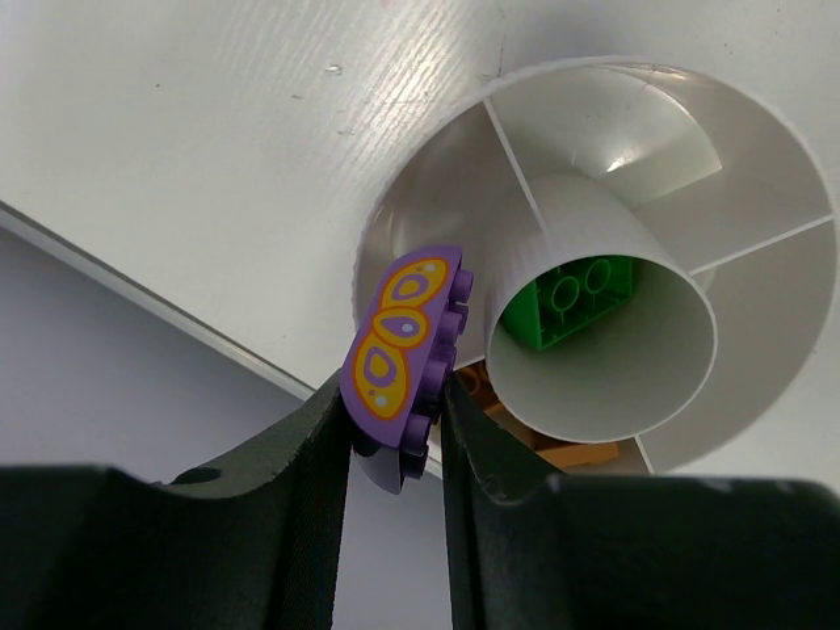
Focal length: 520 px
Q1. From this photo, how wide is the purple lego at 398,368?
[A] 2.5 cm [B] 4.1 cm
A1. A

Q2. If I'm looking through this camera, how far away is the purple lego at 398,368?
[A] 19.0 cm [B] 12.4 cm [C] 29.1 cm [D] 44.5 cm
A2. B

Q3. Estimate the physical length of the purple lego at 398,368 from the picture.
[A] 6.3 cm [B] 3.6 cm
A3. A

